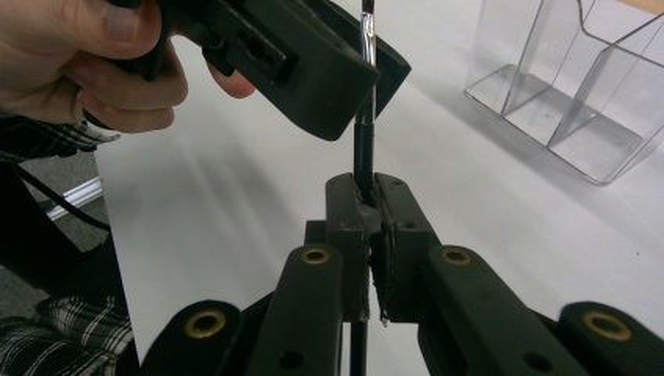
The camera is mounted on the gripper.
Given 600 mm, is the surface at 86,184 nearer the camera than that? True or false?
False.

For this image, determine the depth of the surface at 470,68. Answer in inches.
About 10.6 in.

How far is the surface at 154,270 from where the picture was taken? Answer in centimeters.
About 23.4 cm.

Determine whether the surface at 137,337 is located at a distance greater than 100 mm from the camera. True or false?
True.

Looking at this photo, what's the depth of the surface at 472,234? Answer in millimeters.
Roughly 217 mm.

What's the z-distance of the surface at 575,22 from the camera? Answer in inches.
Somewhere near 7.1 in.

